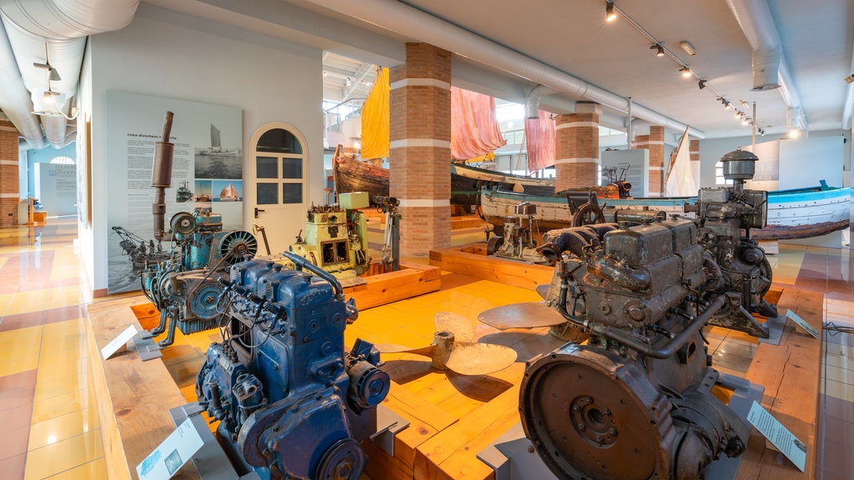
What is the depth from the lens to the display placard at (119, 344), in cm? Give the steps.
Opposite edges: (102, 358), (137, 329)
Real size across the line of sight ≈ 30.2 cm
Size in pixels = √((137 − 102)² + (358 − 329)²) = 45 px
Focal length ≈ 420 px
Depth = focal length × real size / size in pixels = 420 × 30.2 / 45 = 281.9 cm
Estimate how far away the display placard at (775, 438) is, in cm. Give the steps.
Opposite edges: (749, 409), (805, 462)
Real size across the line of sight ≈ 33.4 cm
Size in pixels = √((805 − 749)² + (462 − 409)²) = 77 px
Depth = focal length × real size / size in pixels = 420 × 33.4 / 77 = 182.2 cm
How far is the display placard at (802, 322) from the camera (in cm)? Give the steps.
Opposite edges: (785, 311), (818, 336)
Real size across the line of sight ≈ 33.5 cm
Size in pixels = √((818 − 785)² + (336 − 311)²) = 41 px
Depth = focal length × real size / size in pixels = 420 × 33.5 / 41 = 343.2 cm
